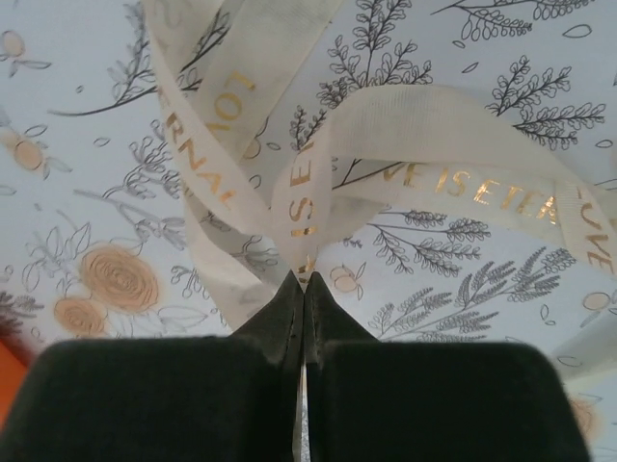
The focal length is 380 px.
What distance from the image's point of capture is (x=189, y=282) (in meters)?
0.175

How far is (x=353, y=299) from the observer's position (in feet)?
0.545

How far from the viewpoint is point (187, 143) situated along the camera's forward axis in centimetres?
13.1

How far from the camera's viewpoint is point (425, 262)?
5.98 inches

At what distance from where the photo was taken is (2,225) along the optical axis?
17.4 centimetres

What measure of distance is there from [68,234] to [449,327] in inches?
6.93

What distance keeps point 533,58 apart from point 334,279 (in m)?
0.105

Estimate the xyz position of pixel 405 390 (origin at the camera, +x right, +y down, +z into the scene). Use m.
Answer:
(0.008, 0.013, 0.032)

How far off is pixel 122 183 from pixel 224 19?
0.252 feet

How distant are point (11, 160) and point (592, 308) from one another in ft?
0.807

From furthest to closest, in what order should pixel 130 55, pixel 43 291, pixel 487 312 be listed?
pixel 43 291, pixel 487 312, pixel 130 55

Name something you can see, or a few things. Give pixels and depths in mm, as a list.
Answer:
- ribbon (415, 124): 125 mm

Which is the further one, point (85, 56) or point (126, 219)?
point (126, 219)

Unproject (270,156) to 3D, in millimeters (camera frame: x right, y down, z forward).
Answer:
(-15, -27, 140)

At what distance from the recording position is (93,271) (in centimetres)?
18.0

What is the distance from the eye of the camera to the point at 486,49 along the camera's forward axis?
0.114m

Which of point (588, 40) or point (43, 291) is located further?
point (43, 291)

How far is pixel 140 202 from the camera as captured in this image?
0.516 ft
